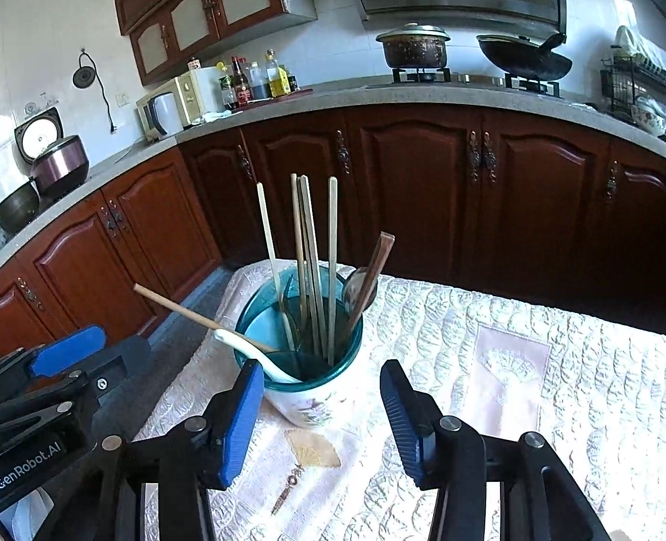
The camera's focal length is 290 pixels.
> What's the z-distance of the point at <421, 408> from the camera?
90 millimetres
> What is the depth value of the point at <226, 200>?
1209 millimetres
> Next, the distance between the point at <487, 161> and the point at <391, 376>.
794 millimetres
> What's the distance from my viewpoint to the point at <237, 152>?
1028 millimetres
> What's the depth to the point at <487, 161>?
698 millimetres
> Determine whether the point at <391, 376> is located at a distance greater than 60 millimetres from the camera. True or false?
True
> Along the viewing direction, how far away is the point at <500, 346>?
304 millimetres
